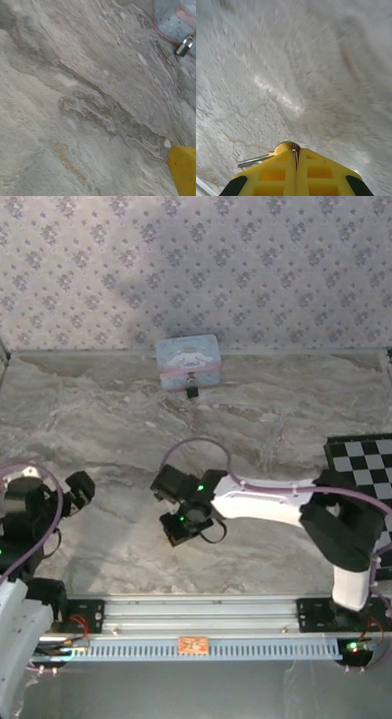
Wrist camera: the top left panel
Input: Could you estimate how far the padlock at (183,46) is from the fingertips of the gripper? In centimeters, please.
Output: roughly 44.9cm
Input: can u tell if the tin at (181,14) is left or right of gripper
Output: right
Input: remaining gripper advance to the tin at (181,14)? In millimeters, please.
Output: roughly 347mm
